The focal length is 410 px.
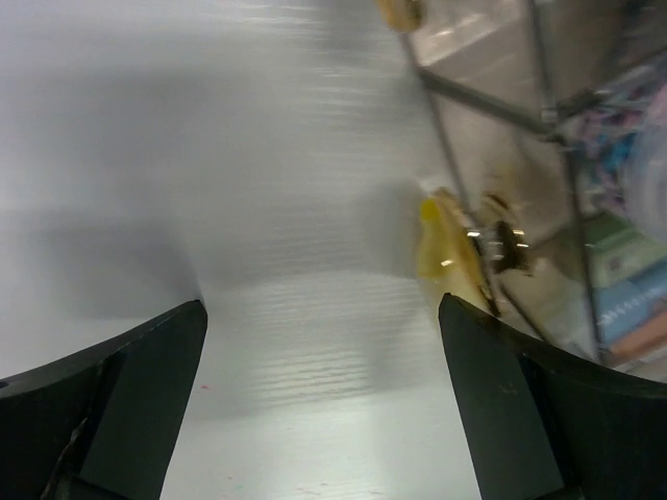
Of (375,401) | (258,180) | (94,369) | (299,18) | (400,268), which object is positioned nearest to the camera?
(94,369)

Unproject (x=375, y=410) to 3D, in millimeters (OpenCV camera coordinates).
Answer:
(19, 73, 191)

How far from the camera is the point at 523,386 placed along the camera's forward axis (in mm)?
83

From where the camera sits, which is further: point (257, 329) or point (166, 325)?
point (257, 329)

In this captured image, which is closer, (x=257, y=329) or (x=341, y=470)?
(x=257, y=329)

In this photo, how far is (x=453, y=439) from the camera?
214 mm

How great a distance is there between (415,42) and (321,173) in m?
0.045

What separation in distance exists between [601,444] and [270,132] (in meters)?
0.105

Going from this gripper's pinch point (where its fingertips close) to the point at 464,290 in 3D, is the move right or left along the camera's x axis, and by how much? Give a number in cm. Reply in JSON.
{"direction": "right", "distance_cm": 4.9}

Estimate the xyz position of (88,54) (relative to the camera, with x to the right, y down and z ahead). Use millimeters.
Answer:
(-62, -50, 103)

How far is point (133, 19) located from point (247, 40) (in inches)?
1.09

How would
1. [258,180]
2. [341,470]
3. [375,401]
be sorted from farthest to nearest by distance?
[341,470]
[375,401]
[258,180]

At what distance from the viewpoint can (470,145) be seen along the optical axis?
120 millimetres

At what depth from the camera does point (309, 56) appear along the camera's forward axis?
0.112m

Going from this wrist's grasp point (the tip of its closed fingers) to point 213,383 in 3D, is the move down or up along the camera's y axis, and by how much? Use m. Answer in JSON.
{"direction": "down", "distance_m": 0.033}

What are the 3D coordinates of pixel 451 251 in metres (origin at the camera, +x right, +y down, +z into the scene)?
(0.039, -0.001, 0.137)

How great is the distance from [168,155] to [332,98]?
0.050 m

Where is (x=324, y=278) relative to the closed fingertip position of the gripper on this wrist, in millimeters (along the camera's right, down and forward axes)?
(1, -10, 0)

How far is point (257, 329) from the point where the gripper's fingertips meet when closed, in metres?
0.027

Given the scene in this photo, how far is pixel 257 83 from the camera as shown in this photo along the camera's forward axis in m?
0.113

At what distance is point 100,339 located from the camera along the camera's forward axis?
14.5cm

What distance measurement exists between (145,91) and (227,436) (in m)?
0.145

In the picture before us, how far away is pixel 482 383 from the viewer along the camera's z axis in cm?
10.7

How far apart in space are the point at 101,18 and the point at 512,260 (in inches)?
4.68

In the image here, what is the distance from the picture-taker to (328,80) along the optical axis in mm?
116

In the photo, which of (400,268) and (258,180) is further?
(400,268)

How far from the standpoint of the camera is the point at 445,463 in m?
0.224
